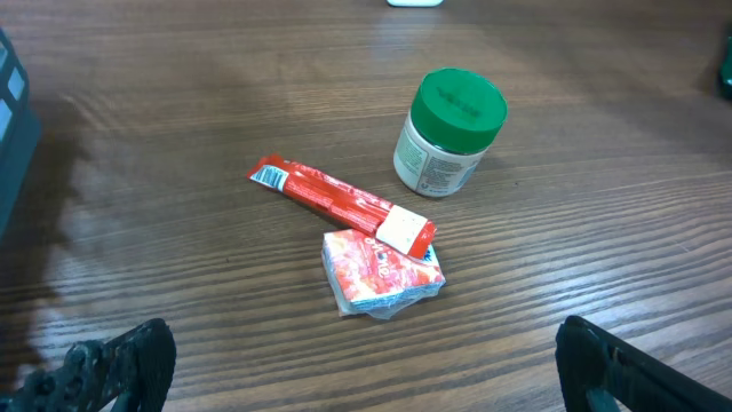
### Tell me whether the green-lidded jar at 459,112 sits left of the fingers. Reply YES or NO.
NO

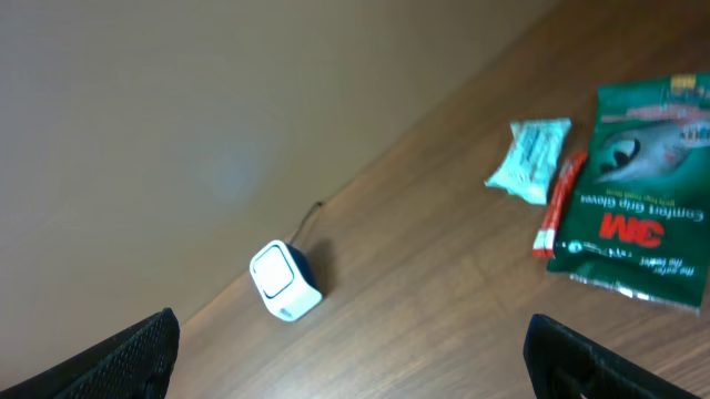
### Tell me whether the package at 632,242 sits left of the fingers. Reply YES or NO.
NO

